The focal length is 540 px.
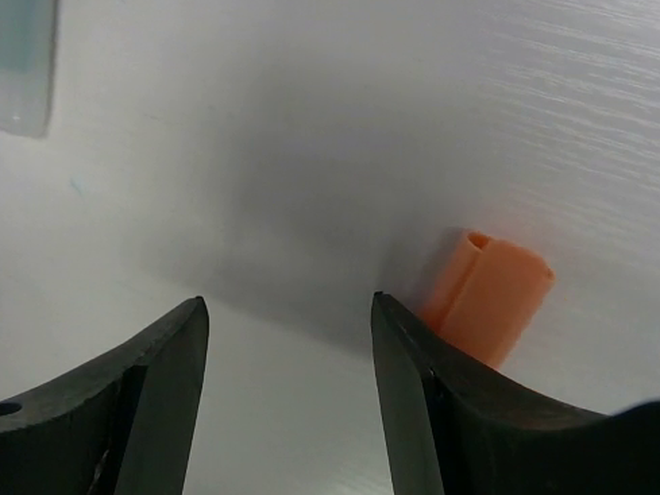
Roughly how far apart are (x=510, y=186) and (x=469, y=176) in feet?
0.034

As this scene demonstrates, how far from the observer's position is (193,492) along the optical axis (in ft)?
0.665

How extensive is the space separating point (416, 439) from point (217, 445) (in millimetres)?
122

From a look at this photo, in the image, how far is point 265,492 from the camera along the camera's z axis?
0.627 ft

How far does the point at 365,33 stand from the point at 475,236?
5.7 centimetres

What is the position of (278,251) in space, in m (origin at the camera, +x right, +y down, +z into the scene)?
(-0.015, 0.001, 0.158)

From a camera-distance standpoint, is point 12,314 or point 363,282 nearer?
point 363,282

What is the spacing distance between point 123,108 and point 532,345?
0.135m

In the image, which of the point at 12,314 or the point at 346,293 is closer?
the point at 346,293

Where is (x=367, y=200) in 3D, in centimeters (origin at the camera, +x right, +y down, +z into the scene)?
(1.0, -1.3, 14.4)

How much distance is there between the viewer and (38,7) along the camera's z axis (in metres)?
0.148

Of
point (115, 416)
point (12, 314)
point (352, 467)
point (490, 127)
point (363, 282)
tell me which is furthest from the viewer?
point (12, 314)

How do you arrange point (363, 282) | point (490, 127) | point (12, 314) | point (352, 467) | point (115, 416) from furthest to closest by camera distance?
point (12, 314)
point (352, 467)
point (363, 282)
point (490, 127)
point (115, 416)

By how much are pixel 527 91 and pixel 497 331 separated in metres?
0.057

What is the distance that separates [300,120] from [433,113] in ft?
0.115

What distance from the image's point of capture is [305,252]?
0.155 meters

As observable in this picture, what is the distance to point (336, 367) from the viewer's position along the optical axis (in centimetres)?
16.5

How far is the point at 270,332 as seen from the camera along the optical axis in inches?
6.60

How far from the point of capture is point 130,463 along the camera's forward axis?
0.273ft

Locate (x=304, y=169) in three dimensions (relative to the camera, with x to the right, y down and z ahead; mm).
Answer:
(-7, -22, 147)

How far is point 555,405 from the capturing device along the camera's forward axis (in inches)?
3.07

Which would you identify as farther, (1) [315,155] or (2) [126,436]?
(1) [315,155]

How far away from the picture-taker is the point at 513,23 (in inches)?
4.74
